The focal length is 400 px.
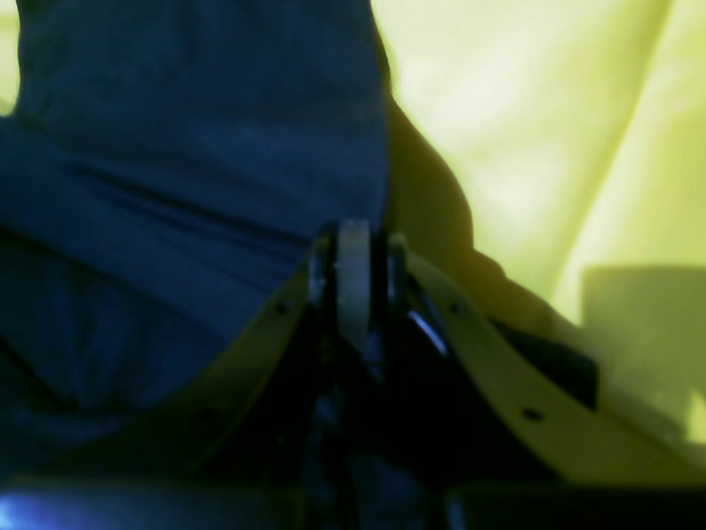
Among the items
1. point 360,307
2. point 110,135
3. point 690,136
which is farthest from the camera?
point 110,135

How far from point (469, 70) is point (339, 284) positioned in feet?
0.398

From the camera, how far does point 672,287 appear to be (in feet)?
0.470

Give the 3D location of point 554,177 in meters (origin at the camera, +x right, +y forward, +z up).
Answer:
(0.079, 0.156, 0.035)

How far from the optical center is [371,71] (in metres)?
0.168

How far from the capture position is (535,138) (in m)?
0.158

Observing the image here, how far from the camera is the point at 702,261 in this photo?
0.461 ft

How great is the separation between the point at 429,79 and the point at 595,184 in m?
0.080

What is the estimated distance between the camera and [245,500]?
3.5 cm

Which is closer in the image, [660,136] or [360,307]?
[360,307]

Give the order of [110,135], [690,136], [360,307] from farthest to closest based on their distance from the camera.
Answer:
[110,135]
[690,136]
[360,307]

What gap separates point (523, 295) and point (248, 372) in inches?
5.00

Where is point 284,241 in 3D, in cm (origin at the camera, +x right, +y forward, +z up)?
(-2.8, 16.7, 1.0)

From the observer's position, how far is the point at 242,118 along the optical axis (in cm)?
17.8

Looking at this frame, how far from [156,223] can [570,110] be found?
184mm

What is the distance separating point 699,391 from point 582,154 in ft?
0.317

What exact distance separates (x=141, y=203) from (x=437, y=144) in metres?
0.139

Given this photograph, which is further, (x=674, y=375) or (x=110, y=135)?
(x=110, y=135)

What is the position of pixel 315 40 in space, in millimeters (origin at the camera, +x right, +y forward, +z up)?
(-16, 171, 95)

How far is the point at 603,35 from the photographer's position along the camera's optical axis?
0.149 m

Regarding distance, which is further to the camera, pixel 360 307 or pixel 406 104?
pixel 406 104

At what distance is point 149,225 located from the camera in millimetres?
191

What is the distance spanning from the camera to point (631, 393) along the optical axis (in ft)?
0.485
